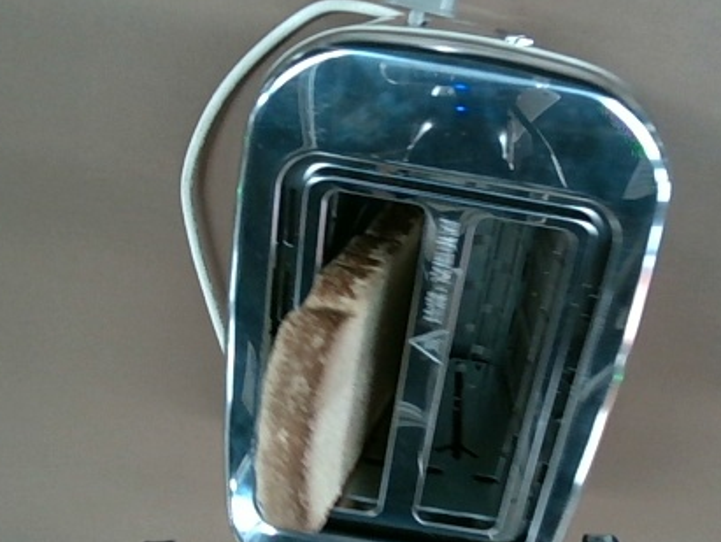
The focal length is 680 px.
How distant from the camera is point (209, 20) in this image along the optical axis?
0.400 m

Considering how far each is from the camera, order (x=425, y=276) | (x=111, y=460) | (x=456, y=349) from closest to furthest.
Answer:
(x=425, y=276)
(x=456, y=349)
(x=111, y=460)

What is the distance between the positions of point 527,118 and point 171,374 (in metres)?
0.354

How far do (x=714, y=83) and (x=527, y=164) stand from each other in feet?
0.729

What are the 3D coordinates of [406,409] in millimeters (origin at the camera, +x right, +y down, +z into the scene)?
(19, 55, 268)

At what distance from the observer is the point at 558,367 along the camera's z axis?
0.253m

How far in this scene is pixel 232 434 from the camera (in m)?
0.283

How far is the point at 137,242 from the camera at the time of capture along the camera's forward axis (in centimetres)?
45.7

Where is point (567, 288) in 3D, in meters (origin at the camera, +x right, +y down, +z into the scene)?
(0.076, 0.006, 0.242)

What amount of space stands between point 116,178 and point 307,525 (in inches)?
10.98

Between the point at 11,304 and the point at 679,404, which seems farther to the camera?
the point at 11,304

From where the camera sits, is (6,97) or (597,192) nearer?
(597,192)

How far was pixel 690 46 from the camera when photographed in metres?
0.368

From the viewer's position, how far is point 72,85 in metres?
0.425

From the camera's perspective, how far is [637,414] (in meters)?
0.456

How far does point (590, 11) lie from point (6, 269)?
405 mm

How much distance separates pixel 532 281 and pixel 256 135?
115mm

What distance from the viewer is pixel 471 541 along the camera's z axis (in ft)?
0.952

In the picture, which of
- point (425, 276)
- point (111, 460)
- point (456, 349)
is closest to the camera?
point (425, 276)

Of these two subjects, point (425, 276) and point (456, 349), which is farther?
point (456, 349)

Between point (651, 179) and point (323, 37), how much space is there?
0.118 metres

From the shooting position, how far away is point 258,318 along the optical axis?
0.260 metres

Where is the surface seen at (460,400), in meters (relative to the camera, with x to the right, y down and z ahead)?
(0.044, 0.057, 0.295)
